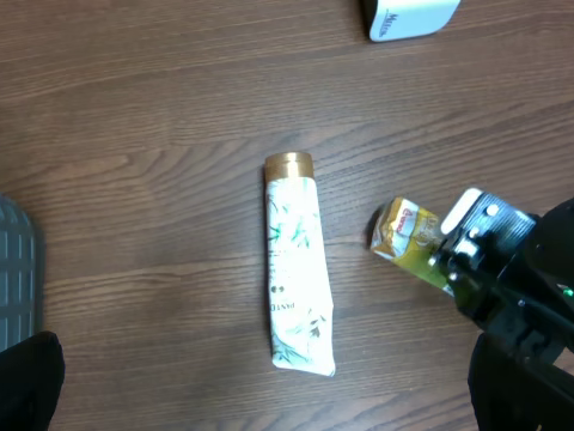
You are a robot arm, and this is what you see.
A ruler laid along the white tube would read about 20 cm.
The physical width of the white tube comes out to 5 cm.
